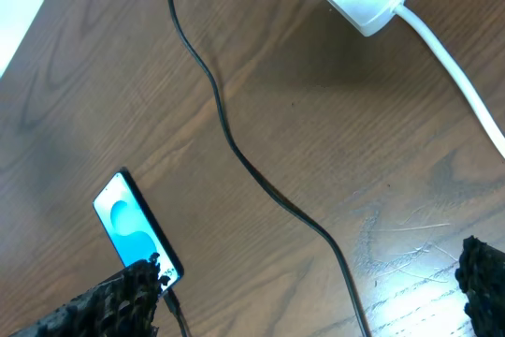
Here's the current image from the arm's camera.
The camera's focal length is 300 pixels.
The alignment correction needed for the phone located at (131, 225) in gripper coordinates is 20 cm to the left and 15 cm down.
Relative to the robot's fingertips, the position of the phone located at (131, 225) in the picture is higher.
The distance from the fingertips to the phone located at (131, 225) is 34 cm.
